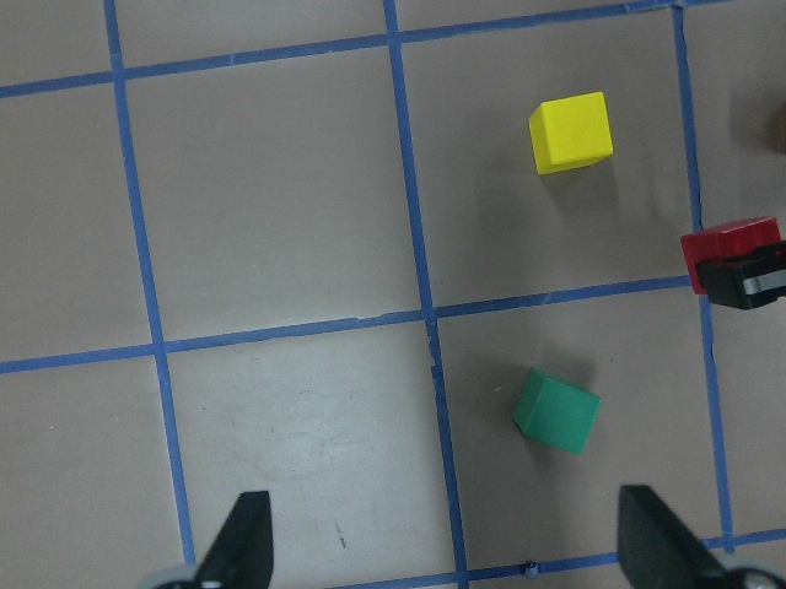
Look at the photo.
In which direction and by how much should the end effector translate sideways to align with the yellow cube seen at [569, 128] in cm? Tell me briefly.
12.0 centimetres to the right, approximately.

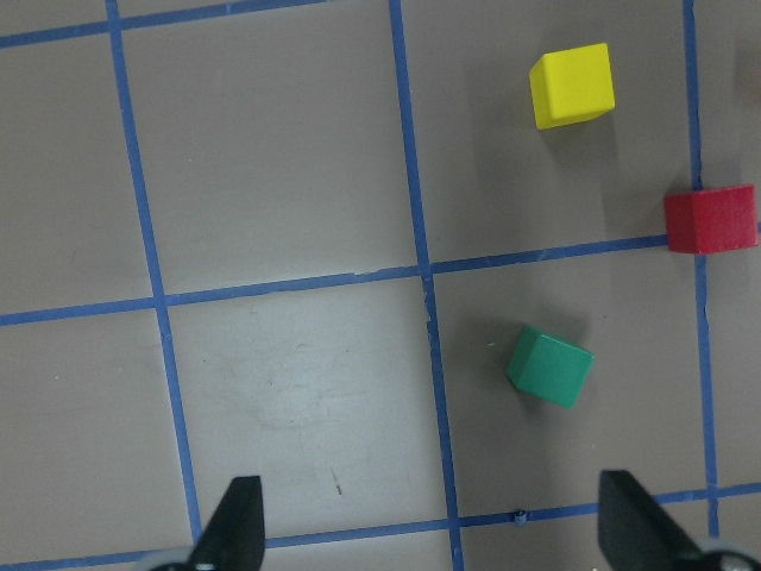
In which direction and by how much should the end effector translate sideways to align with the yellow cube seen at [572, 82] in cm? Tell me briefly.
13.1 centimetres to the right, approximately.

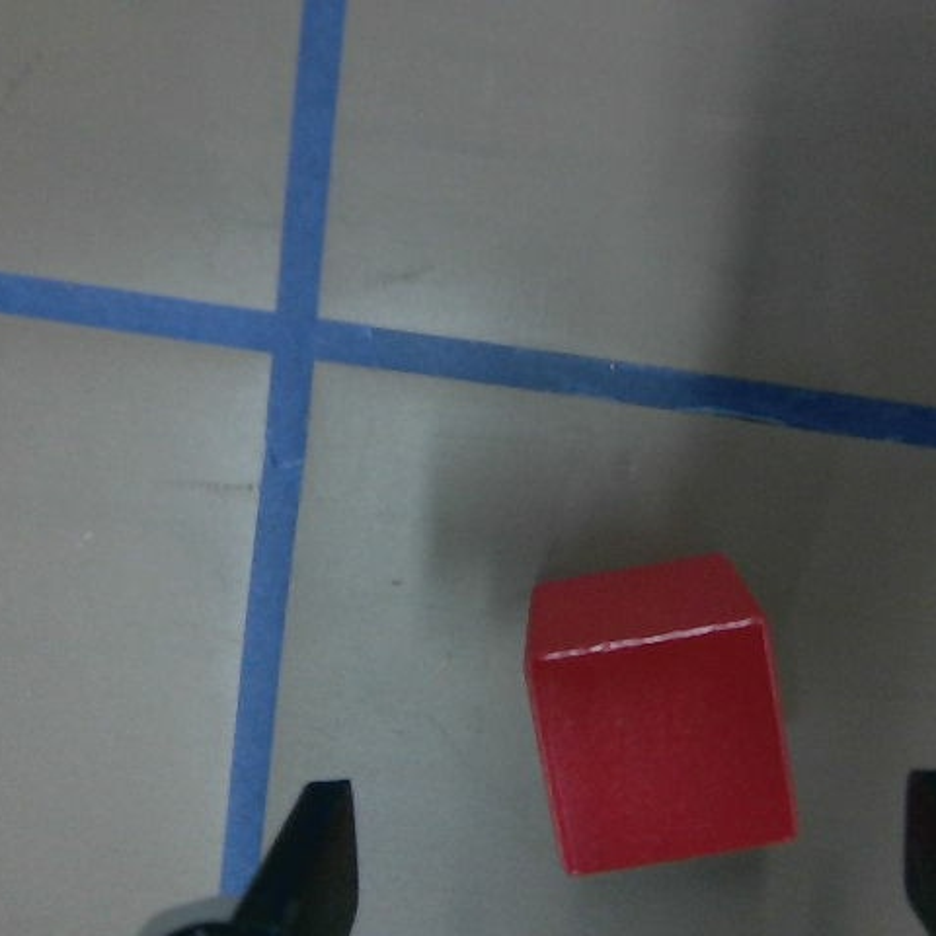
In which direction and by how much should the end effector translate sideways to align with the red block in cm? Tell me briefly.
0.6 centimetres to the right, approximately.

